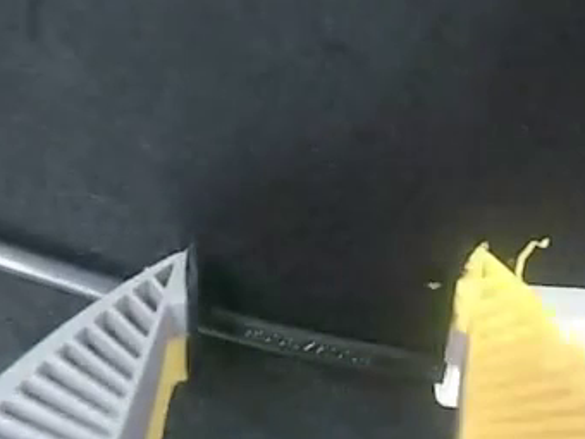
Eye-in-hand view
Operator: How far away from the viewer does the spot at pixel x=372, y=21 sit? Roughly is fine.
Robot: 0.12 meters
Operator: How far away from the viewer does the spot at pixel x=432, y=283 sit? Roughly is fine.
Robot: 0.13 meters
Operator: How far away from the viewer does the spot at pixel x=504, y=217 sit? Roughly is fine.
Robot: 0.13 meters
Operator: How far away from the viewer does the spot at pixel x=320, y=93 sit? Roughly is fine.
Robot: 0.12 meters
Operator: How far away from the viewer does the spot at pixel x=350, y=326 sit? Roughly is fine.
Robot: 0.13 meters
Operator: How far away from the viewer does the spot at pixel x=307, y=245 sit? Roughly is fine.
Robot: 0.13 meters
